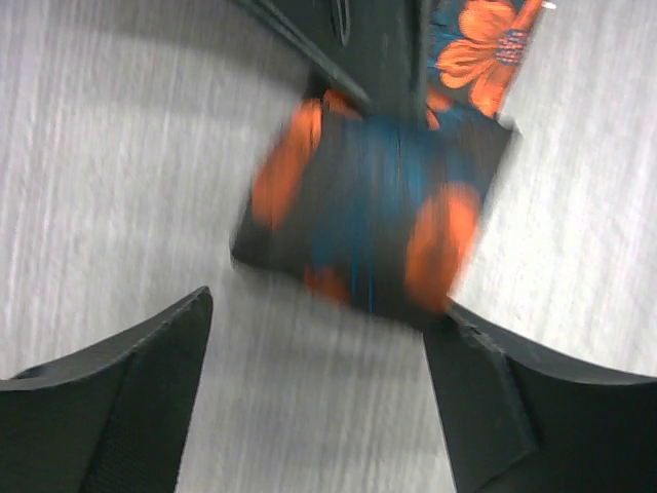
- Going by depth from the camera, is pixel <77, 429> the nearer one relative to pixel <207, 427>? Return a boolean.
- true
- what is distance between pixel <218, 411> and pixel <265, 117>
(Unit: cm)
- 11.8 centimetres
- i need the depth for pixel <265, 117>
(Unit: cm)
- 15.6 centimetres
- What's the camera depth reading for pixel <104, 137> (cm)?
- 15.7 centimetres
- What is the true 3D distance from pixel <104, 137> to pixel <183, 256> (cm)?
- 5.6 centimetres
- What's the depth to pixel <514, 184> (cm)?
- 15.5 centimetres
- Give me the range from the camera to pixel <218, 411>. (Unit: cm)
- 16.1 centimetres
